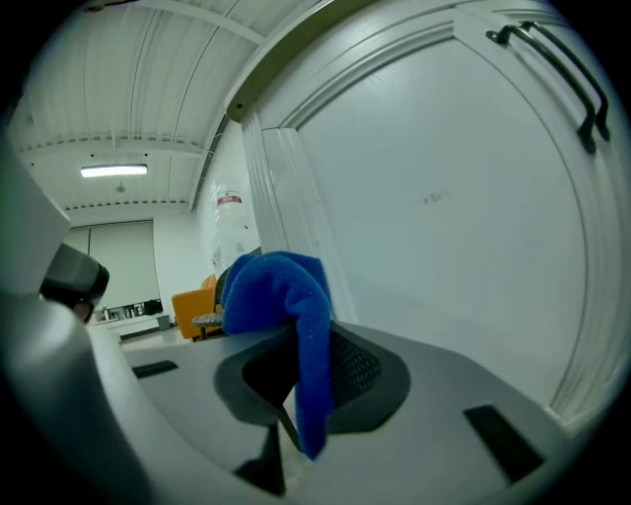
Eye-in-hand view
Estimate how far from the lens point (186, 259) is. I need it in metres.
I'd say 2.90 m.
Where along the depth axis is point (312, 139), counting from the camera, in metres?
The depth is 0.13 m.
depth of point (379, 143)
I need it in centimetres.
About 9 cm.
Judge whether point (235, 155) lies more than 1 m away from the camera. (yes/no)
Yes
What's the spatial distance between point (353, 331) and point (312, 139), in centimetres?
That's roughly 17 cm.
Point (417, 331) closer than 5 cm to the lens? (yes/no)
No
